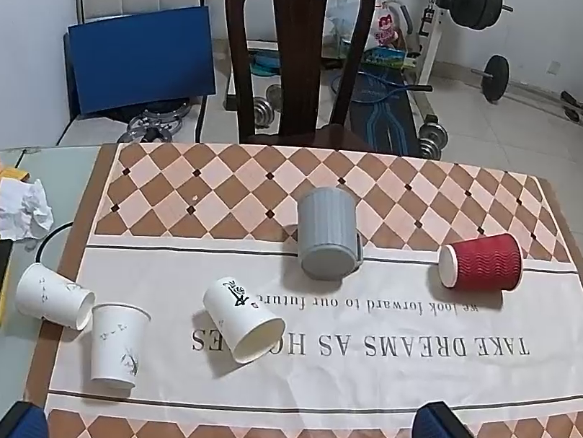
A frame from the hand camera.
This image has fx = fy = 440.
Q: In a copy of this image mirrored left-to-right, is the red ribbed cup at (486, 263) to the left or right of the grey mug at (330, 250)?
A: Left.
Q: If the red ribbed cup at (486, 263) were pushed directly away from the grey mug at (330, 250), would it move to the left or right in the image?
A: Right.
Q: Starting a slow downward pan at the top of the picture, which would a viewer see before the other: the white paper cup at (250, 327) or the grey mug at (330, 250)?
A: The grey mug.
